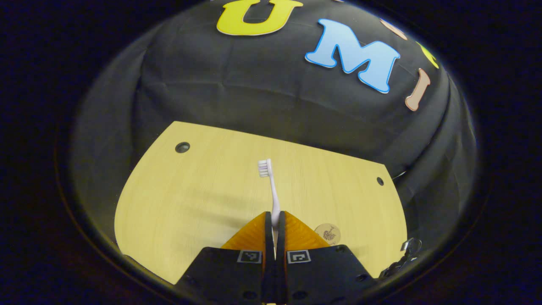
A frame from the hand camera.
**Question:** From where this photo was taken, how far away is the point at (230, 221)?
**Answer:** ~30.1 centimeters

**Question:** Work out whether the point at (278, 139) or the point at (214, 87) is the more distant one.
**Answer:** the point at (278, 139)

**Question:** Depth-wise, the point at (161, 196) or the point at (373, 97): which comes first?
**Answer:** the point at (161, 196)

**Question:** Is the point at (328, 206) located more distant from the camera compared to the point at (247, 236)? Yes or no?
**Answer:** yes

